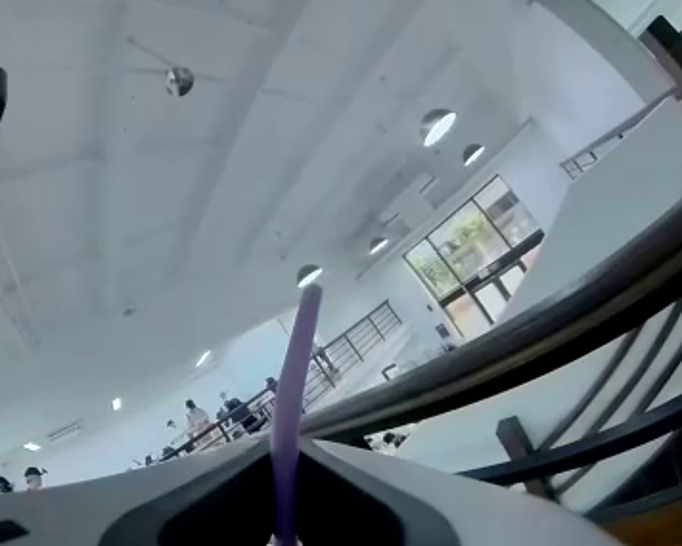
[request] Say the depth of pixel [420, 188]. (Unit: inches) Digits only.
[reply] 263.7
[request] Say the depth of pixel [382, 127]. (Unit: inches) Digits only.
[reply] 192.4
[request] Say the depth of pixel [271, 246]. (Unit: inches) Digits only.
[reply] 231.0
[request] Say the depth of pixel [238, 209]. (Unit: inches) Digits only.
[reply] 177.9
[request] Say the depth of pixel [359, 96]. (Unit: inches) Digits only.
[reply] 160.4
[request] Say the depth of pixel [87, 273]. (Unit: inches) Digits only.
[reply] 120.5
